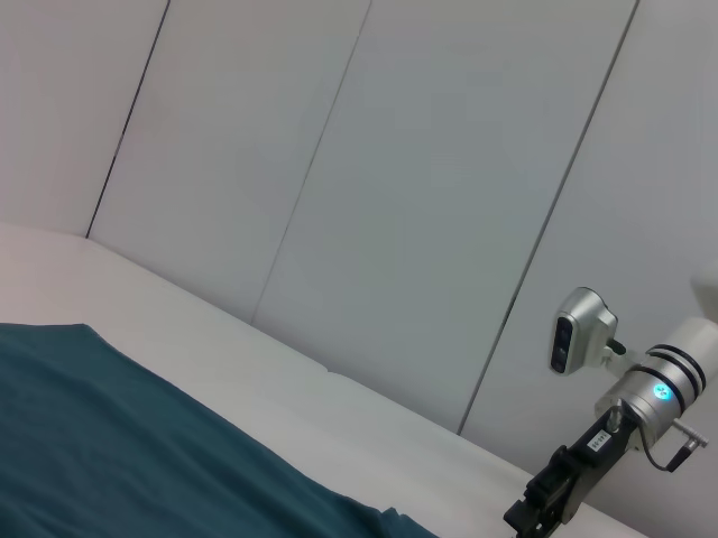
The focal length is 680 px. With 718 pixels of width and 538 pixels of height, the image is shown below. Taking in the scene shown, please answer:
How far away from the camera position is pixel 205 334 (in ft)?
3.031

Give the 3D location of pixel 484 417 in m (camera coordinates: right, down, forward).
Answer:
(0.180, 0.195, 0.932)

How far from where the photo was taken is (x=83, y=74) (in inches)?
43.08

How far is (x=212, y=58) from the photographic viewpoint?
1146 mm

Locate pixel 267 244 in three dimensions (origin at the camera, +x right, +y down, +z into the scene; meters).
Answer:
(-0.136, -0.047, 1.104)

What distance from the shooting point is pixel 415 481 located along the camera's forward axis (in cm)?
68.6

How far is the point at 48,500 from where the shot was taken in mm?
402

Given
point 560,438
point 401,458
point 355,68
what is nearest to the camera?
point 401,458

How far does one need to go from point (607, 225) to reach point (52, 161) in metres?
0.852

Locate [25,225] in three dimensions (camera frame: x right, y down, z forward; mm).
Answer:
(-531, -79, 1124)

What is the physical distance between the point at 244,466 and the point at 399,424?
0.352 m

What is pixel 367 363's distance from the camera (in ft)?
3.323

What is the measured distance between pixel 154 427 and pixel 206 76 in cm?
75.9

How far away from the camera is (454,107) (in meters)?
0.978

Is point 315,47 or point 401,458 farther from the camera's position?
point 315,47

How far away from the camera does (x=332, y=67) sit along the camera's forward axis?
3.481 feet

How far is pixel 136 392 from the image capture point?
60.8 centimetres

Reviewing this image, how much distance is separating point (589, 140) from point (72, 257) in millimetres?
770

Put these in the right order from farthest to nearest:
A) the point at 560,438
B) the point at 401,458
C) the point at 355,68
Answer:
1. the point at 355,68
2. the point at 560,438
3. the point at 401,458

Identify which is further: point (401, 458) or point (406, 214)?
point (406, 214)

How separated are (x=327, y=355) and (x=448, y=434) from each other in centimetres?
23.0

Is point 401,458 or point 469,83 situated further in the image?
point 469,83

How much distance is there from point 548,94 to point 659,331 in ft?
1.118
